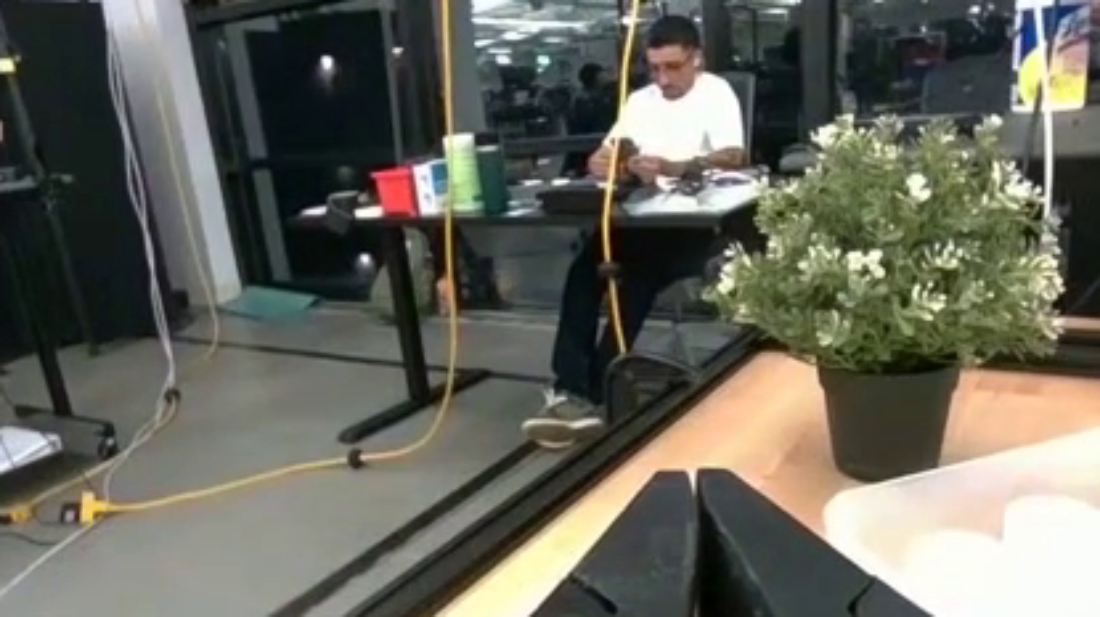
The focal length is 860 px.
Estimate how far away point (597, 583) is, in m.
0.073
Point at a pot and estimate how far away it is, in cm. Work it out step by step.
Location: (889, 406)
Endpoints: (829, 425), (945, 422)
Span in pixels = sqrt((945 - 829)^2 + (425 - 422)^2) = 116 px
True span ≈ 6.8 cm
Distance = focal length * true span / span in pixels = 860 * 6.8 / 116 = 50.4 cm
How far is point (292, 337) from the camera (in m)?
4.159
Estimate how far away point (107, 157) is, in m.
3.668
